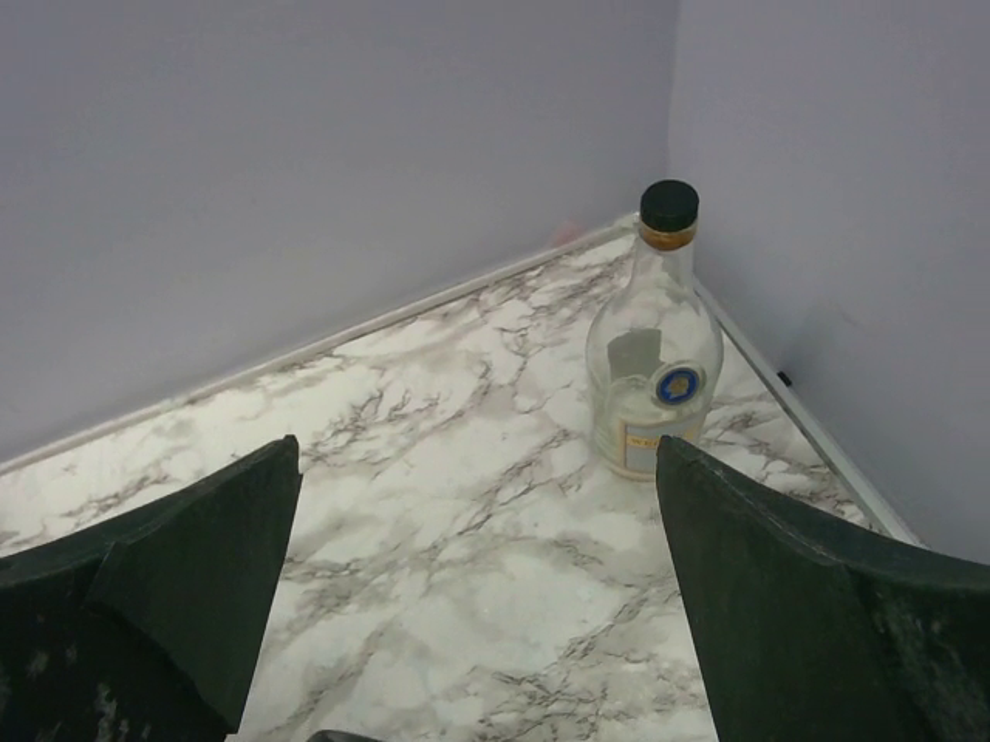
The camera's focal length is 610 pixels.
If each object's y is its pixel distance from the top edge of the image, which is nearer zero, the bottle at <655, 339> or the black cap at <669, 204>?
Options: the bottle | the black cap
the black cap
Using the usual image convention with the origin at the top-left corner, which has a greater row index: the black cap at <669, 204> or the bottle at <655, 339>?
Options: the bottle | the black cap
the bottle
